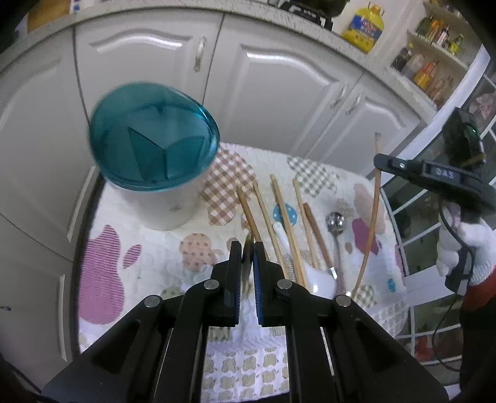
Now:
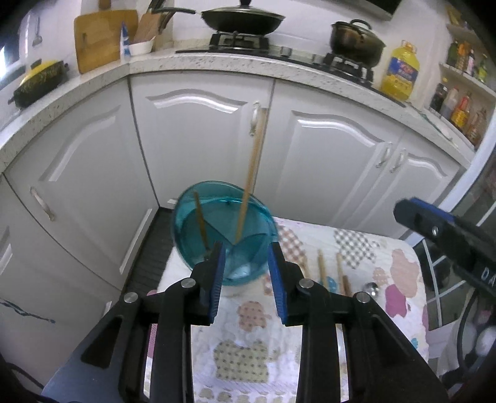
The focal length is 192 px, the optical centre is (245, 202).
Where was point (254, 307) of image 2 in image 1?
[200, 241]
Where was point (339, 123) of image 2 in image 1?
[291, 59]
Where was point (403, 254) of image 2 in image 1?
[365, 189]
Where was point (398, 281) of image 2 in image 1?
[364, 215]
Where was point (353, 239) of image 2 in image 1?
[310, 167]
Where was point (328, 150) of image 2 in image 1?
[278, 86]
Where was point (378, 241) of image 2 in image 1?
[337, 172]
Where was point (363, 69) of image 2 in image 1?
[322, 18]
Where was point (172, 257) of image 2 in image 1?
[103, 192]
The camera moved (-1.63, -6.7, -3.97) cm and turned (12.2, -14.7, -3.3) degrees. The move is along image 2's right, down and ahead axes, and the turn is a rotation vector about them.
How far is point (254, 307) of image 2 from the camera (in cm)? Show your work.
In image 1: (200, 241)
Lens distortion: too large to triangulate
Depth by eye ≈ 26.6 cm
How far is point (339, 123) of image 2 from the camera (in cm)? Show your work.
In image 1: (291, 59)
Lens distortion: too large to triangulate
Depth by eye ≈ 47.7 cm
